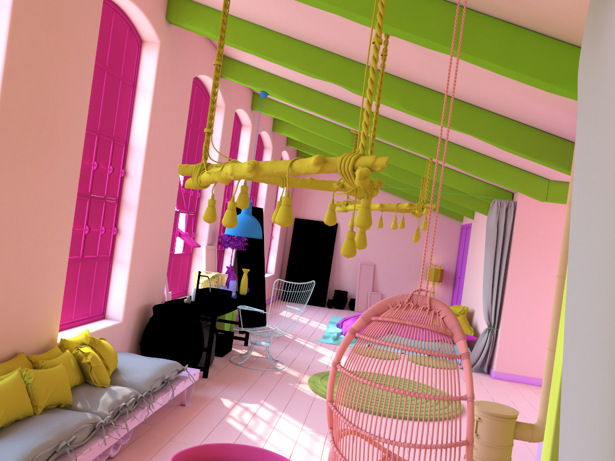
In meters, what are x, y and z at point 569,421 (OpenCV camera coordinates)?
(0.64, 0.47, 1.44)

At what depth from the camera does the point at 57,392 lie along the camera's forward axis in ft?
12.7

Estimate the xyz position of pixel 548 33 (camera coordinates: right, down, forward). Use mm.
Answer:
(1451, -1186, 3560)

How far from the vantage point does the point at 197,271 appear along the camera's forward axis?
853cm

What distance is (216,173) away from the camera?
12.8ft

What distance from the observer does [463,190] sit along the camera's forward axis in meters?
9.56

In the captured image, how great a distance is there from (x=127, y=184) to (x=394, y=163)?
16.5ft

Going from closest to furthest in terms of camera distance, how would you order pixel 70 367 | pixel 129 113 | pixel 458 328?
pixel 458 328
pixel 70 367
pixel 129 113

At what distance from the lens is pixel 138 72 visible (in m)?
5.98

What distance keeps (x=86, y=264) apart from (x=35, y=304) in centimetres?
117

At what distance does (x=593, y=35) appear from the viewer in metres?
1.44

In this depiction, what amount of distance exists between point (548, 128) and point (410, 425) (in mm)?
3277

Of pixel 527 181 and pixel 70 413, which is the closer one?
pixel 70 413

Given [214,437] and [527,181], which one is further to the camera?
[527,181]

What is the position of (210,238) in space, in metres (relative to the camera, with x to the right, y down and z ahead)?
(-1.44, 0.12, 8.64)

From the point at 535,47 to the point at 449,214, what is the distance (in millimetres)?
11676

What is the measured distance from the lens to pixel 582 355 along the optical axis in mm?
1418

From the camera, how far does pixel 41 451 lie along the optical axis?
3265mm

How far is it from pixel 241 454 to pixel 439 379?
1.90m

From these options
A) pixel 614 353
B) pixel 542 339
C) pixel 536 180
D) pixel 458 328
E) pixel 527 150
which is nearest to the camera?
pixel 614 353

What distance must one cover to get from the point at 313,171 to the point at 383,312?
88 centimetres

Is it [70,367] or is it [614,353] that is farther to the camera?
[70,367]

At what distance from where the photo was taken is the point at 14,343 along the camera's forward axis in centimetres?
414
